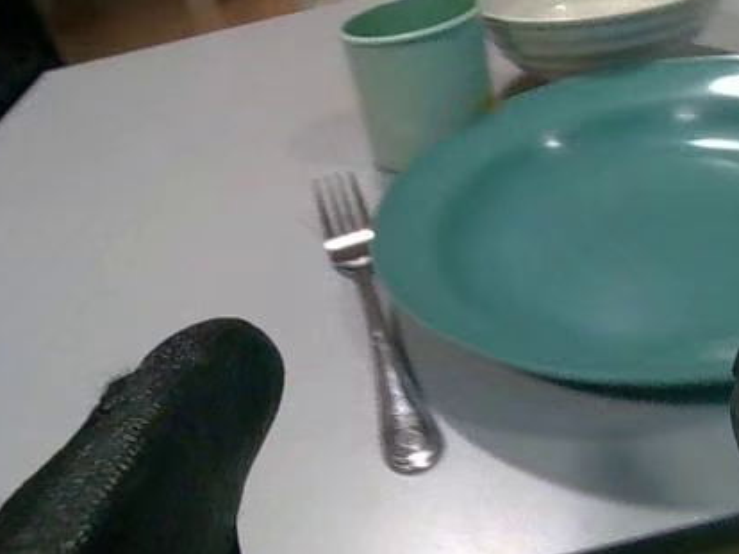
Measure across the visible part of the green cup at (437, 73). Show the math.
Actual size: about 6.6 cm
Edges: (359, 94), (485, 61)
Apparent size = sqrt((485 - 359)^2 + (94 - 61)^2) = 130 px
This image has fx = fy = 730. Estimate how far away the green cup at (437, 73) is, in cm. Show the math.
Depth = focal length * actual size / apparent size = 730 * 6.6 / 130 = 37.1 cm
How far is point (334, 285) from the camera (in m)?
0.311
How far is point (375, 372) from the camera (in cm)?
26.1
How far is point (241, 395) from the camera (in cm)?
9.0
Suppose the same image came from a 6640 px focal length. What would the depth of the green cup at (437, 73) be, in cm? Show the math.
Depth = focal length * actual size / apparent size = 6640 * 6.6 / 130 = 337.1 cm
